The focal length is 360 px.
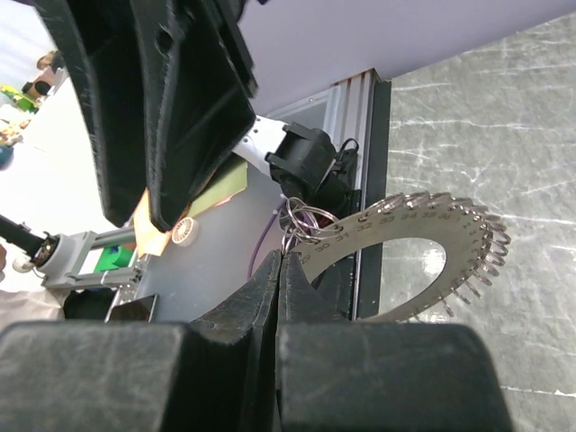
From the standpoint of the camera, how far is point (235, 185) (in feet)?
2.42

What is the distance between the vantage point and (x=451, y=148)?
0.50 m

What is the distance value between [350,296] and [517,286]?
0.19 metres

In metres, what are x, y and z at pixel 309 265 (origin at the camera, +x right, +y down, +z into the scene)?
(0.007, 0.023, 0.160)

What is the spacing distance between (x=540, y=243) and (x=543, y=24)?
0.36 m

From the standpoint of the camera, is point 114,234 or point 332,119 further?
point 114,234

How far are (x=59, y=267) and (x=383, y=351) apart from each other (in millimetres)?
1076

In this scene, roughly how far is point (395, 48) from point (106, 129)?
0.60m

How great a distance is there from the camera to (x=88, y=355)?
32mm

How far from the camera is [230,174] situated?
0.77 meters

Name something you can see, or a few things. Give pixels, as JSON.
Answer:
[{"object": "small split ring", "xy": [306, 216]}]

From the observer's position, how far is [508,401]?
32.1cm

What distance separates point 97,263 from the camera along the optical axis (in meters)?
0.90

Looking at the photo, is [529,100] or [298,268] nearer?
[298,268]

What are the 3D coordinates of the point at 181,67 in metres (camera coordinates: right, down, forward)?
(-0.051, -0.065, 0.157)

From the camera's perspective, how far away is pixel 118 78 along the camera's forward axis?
173 mm

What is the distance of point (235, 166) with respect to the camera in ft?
2.54

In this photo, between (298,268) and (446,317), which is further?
(446,317)
